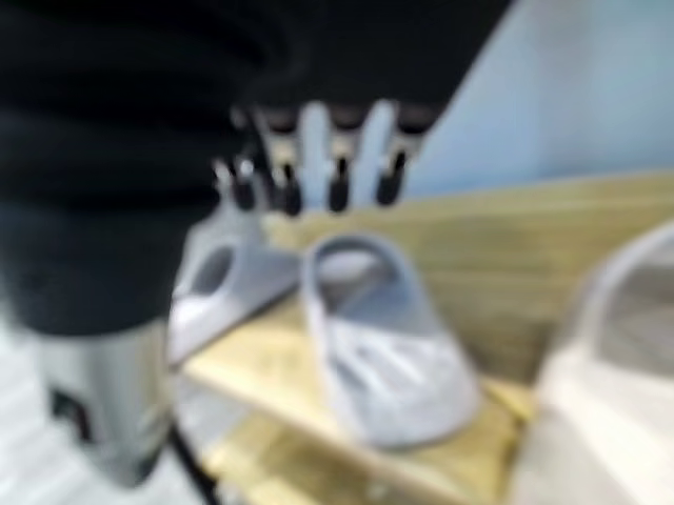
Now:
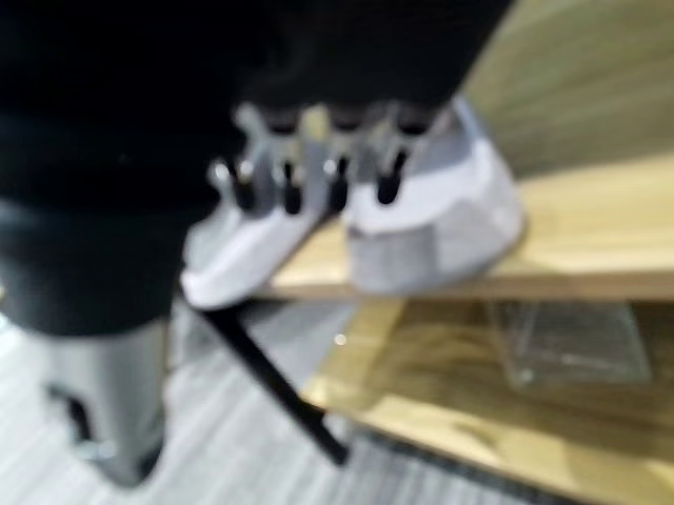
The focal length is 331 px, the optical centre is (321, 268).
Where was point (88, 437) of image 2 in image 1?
on the gripper
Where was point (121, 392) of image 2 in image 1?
on the gripper
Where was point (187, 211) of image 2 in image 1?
on the gripper
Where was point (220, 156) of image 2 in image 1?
on the gripper
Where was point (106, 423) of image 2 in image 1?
on the gripper
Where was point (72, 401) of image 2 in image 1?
on the gripper
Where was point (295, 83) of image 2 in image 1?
on the gripper
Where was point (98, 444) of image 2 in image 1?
on the gripper
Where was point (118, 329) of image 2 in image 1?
on the gripper
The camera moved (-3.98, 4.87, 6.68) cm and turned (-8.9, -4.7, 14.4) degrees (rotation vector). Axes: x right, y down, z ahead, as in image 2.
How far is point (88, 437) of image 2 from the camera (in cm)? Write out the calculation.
Same point in image 1: it moves with the camera, so can't triangulate
Estimated depth: about 9.9 cm
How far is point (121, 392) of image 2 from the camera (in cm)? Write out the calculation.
Same point in image 1: it moves with the camera, so can't triangulate
Estimated depth: about 8.8 cm
